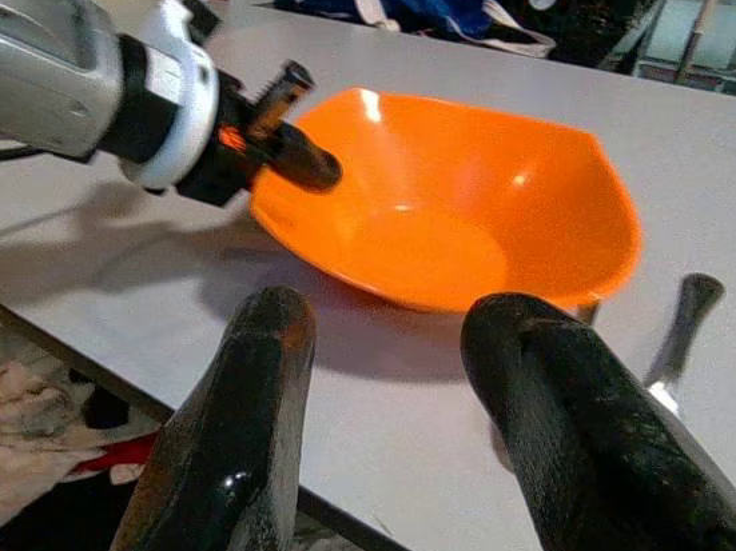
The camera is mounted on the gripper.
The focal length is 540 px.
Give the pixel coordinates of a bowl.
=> column 461, row 216
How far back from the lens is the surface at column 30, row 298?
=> 26.9 centimetres
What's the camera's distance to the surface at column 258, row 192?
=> 25.3 centimetres
